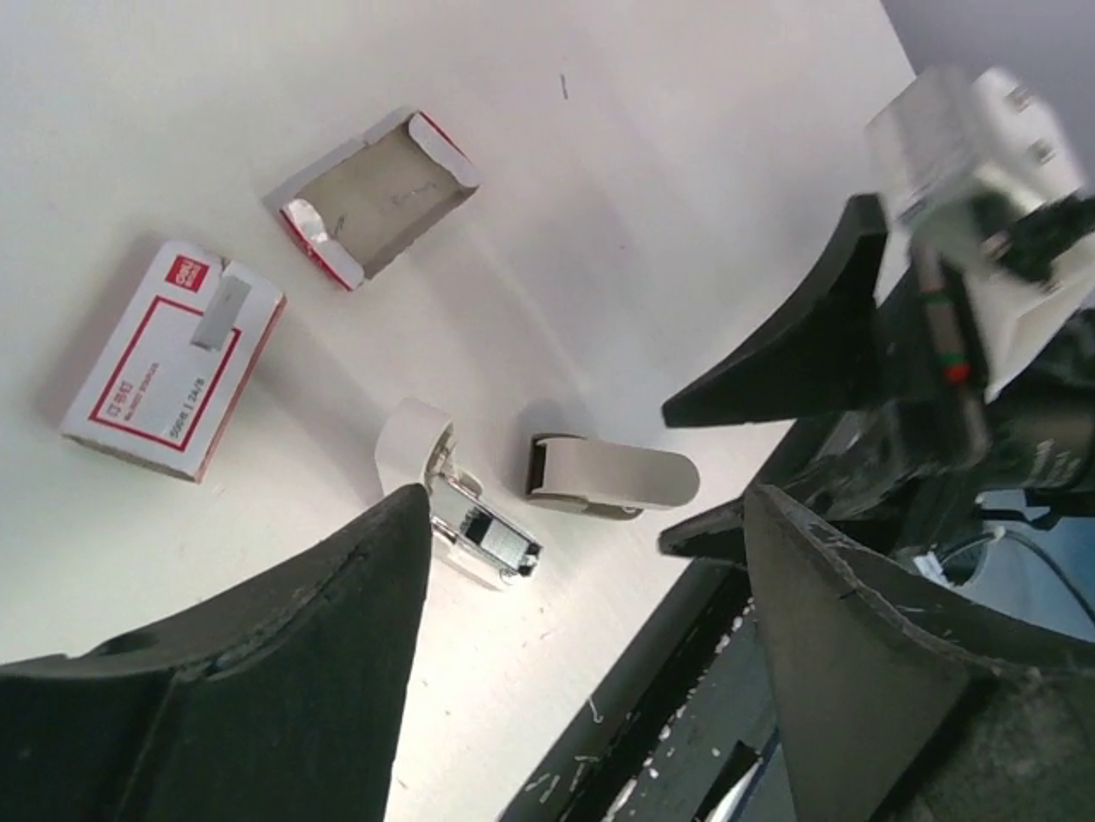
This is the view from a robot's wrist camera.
(1) How long is the red-and-white box at (166, 381) please?
[A] 9.6 cm [B] 6.8 cm
Solution: [B]
